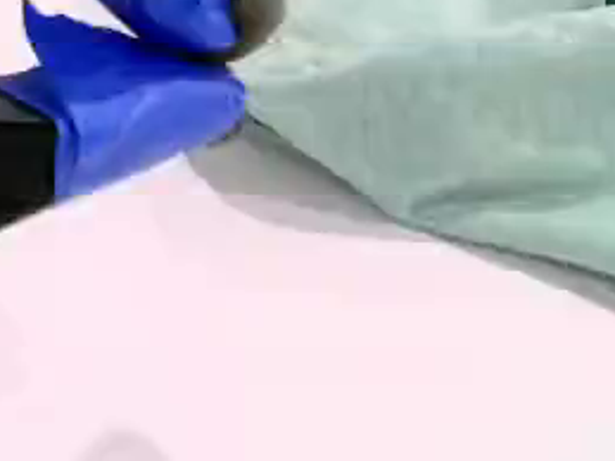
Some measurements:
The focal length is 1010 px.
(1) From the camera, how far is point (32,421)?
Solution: About 16.2 centimetres.
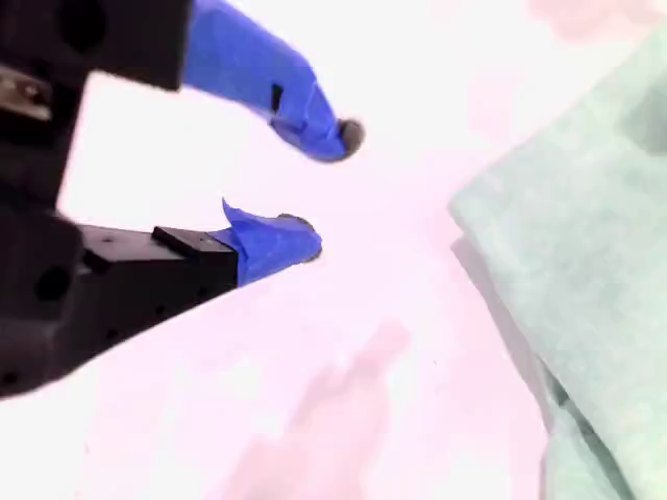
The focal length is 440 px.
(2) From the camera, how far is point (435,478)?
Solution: About 17.8 centimetres.
